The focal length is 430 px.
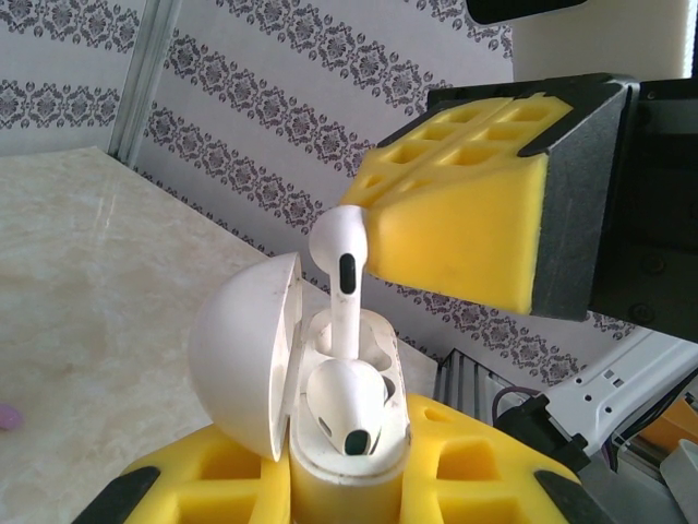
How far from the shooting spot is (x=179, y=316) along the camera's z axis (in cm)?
51.3

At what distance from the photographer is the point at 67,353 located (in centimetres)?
40.0

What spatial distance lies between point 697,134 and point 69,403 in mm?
438

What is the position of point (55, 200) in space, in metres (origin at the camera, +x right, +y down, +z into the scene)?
(-0.392, -0.089, 0.581)

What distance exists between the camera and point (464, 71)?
2.074 ft

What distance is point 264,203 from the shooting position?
31.07 inches

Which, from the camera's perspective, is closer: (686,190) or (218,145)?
(686,190)

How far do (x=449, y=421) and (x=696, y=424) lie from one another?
1.04m

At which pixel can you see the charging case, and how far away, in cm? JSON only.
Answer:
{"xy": [338, 449], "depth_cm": 6.5}

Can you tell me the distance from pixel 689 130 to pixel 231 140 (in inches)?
29.23

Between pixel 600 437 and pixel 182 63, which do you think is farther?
pixel 182 63

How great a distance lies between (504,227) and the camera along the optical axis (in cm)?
8.7

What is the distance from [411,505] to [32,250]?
564 millimetres

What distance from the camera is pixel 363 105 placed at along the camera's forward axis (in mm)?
687

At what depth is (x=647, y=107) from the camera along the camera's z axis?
0.385ft

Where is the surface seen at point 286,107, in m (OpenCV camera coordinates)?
(-0.094, -0.267, 0.723)

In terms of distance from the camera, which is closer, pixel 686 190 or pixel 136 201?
pixel 686 190

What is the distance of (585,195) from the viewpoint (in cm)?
9.7
